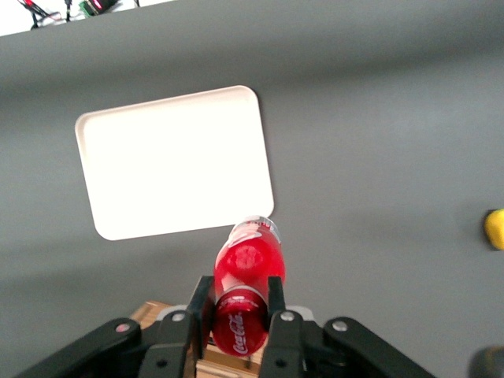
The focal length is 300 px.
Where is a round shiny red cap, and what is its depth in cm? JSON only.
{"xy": [239, 328], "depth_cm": 12.9}
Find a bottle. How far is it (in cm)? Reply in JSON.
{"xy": [250, 257], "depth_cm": 18.3}
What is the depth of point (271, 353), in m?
0.081
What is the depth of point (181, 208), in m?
0.619
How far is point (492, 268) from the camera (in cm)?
58.7
